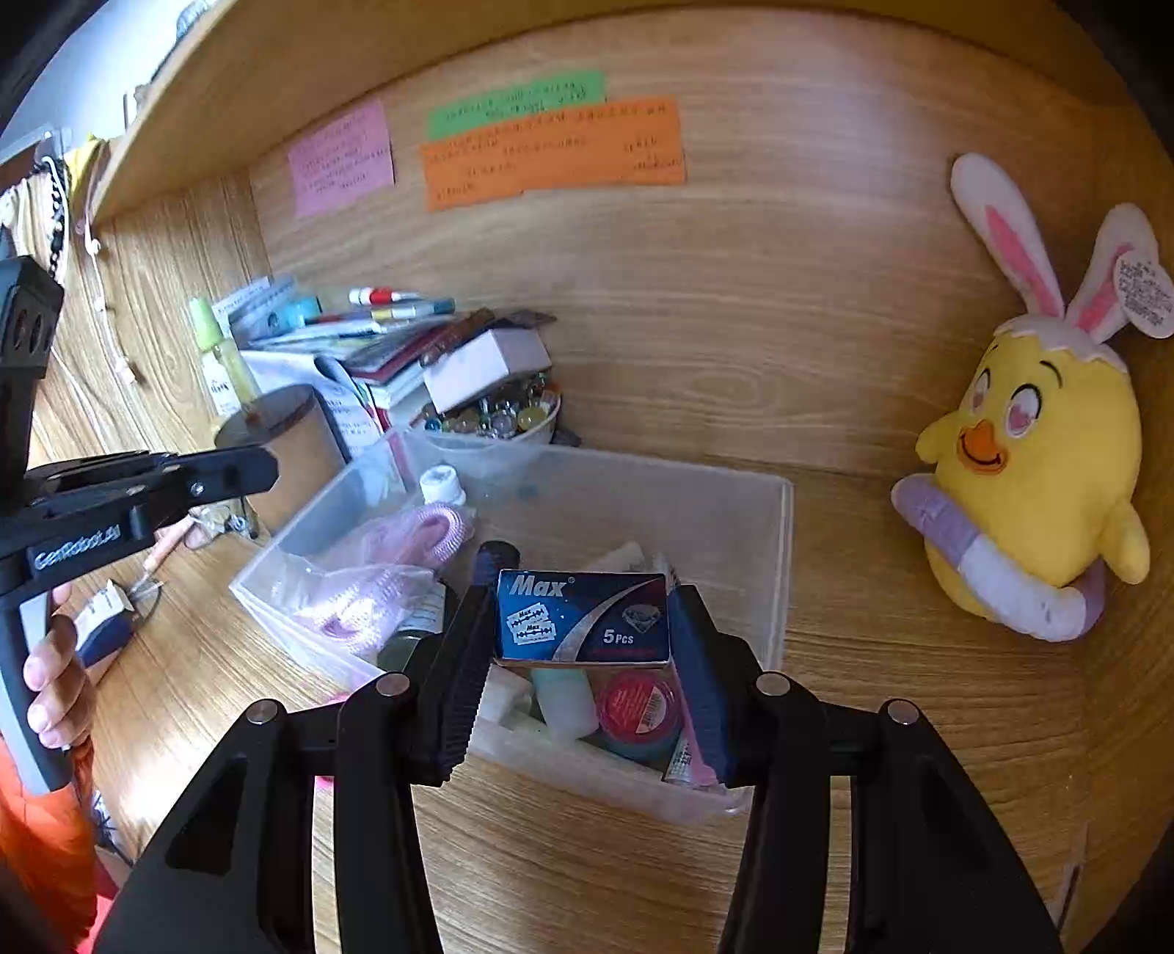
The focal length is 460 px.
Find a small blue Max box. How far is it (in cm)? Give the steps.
Position in the image: (556, 617)
Endpoints: (582, 663), (585, 572)
Apparent size = √((585 − 582)² + (663 − 572)²) = 91 px
Actual size ≈ 2.5 cm
Distance from the camera = focal length × actual size ÷ apparent size = 460 × 2.5 ÷ 91 = 12.6 cm
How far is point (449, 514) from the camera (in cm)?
25.5
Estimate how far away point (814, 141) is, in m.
0.188
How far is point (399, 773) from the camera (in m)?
0.059
